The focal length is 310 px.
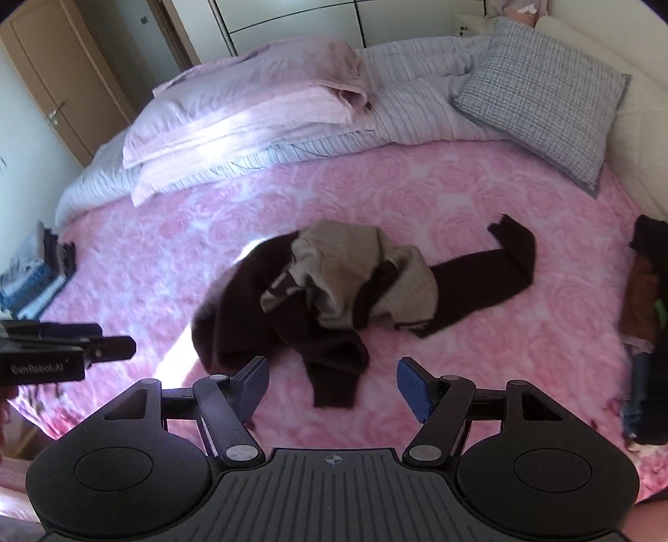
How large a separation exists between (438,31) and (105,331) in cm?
216.0

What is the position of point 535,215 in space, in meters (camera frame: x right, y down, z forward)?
(0.391, -0.145, 0.514)

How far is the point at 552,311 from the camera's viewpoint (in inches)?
16.07

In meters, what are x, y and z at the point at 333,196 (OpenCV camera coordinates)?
(-0.007, -0.201, 0.659)

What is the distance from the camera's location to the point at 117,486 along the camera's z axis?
3.9 cm

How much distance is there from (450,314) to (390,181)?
341mm

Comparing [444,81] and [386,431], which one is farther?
[444,81]

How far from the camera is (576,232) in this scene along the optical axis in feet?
1.543

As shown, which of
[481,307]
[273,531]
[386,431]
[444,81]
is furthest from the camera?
[444,81]

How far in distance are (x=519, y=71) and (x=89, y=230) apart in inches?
57.06

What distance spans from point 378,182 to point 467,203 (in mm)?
201

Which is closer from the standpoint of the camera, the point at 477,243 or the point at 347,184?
the point at 477,243

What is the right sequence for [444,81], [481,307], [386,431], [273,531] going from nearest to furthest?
1. [273,531]
2. [386,431]
3. [481,307]
4. [444,81]

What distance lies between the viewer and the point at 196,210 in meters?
0.761

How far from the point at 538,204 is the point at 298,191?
531 mm

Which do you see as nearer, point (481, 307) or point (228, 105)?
point (481, 307)

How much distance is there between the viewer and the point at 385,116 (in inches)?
24.97

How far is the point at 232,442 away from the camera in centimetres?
6.1

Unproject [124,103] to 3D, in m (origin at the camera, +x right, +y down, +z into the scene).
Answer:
(-1.677, -1.474, 1.710)

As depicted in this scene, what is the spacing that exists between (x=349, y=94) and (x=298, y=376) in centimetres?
58.8

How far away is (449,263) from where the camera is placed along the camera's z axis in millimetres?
496

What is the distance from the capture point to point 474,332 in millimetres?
429

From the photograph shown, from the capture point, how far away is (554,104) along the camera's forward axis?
1.526 ft
